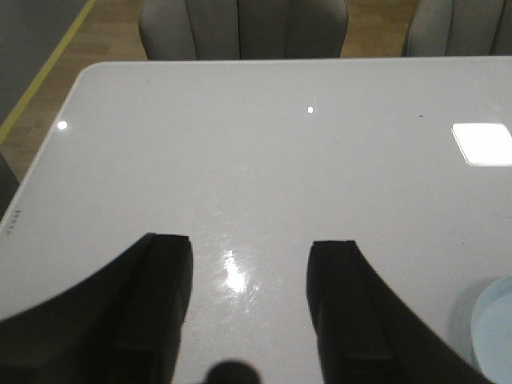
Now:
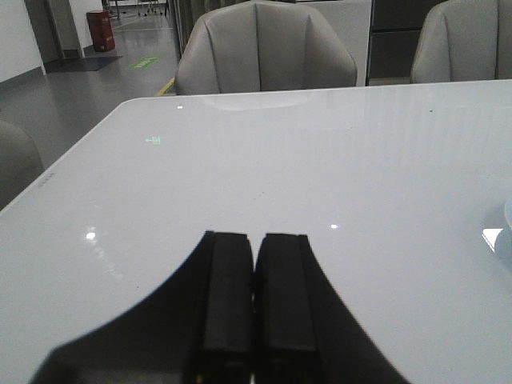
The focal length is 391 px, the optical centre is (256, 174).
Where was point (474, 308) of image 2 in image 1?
out of view
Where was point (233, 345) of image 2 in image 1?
on the gripper
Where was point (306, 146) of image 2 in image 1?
[289, 168]
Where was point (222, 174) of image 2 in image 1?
[201, 213]
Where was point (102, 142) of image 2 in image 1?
[69, 144]
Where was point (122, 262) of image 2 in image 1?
hidden
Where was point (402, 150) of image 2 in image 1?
[384, 184]
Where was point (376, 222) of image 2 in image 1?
hidden
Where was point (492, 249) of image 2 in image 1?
hidden
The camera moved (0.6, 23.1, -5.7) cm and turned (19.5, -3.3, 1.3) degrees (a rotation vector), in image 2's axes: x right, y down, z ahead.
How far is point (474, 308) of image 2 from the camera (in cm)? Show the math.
Match in image 1: out of view, so can't triangulate
Depth by eye ≈ 30.9 cm
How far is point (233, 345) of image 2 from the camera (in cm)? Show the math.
Match in image 1: it moves with the camera, so can't triangulate
Depth by eye ≈ 7.3 cm
